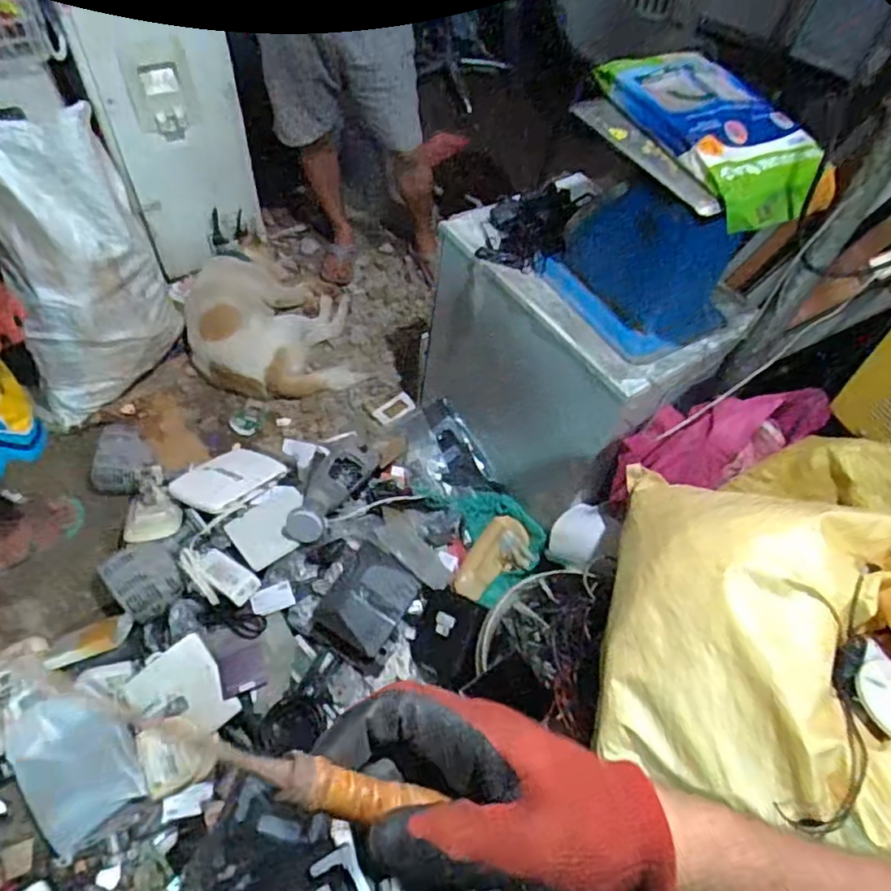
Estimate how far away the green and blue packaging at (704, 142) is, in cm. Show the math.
Edge pixels: (653, 56), (798, 217)
Real span ≈ 31.4 cm
Span in the image = √((798 - 653)² + (217 - 56)²) = 217 px
Focal length ≈ 650 px
Distance from the camera = focal length · real span / span in the image = 650 · 31.4 / 217 = 94.1 cm
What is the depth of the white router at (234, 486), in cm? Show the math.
Edge pixels: (168, 491), (286, 467)
Real span ≈ 28.2 cm
Span in the image = √((286 - 168)² + (491 - 467)²) = 120 px
Distance from the camera = focal length · real span / span in the image = 650 · 28.2 / 120 = 152.8 cm
